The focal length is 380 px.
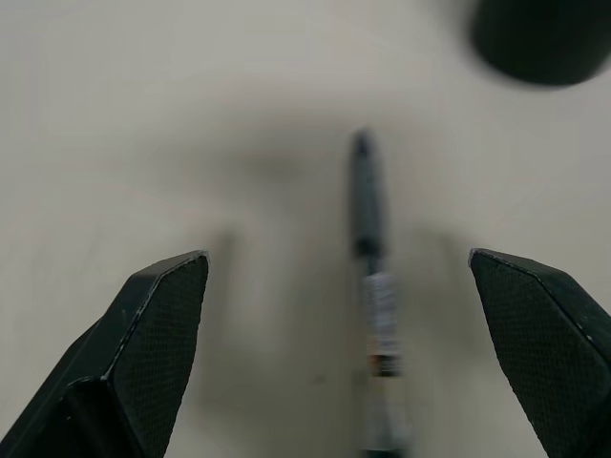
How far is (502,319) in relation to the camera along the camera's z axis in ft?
0.28

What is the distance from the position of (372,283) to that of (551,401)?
57 mm

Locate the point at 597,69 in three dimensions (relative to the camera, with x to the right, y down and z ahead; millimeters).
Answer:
(124, -69, 157)

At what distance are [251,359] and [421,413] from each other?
0.160 ft

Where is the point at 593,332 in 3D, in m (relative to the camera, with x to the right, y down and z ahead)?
(0.047, 0.016, 0.060)

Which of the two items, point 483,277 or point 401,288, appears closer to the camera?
point 483,277

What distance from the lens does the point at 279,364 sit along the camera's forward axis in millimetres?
109

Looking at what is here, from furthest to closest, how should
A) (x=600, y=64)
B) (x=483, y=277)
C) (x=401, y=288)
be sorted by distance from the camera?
1. (x=600, y=64)
2. (x=401, y=288)
3. (x=483, y=277)

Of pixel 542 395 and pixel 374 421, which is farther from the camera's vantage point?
pixel 374 421

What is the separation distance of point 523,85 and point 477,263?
0.353 feet

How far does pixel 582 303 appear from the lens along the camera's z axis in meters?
0.07

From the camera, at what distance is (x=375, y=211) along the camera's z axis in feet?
0.43

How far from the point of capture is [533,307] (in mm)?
74

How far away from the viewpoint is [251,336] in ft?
0.38

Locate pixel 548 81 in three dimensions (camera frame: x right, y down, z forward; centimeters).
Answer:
(10.3, -6.4, 15.8)

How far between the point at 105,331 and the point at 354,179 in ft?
0.32

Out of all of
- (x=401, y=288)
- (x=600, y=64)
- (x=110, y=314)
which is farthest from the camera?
(x=600, y=64)

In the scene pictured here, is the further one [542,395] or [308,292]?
[308,292]

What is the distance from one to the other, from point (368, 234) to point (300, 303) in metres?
0.03

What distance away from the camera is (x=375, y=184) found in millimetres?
136

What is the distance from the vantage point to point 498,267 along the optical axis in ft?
0.28

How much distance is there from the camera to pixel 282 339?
114mm

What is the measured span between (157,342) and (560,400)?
0.07m
